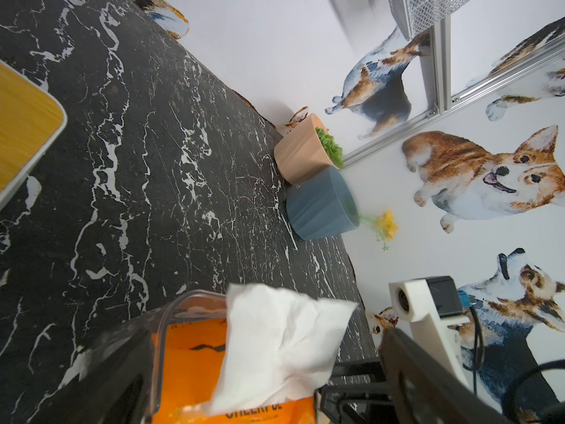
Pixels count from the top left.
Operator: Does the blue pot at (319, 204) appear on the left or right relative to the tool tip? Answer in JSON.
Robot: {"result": "right"}
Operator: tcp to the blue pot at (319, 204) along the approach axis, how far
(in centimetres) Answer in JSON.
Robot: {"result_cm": 35.6}
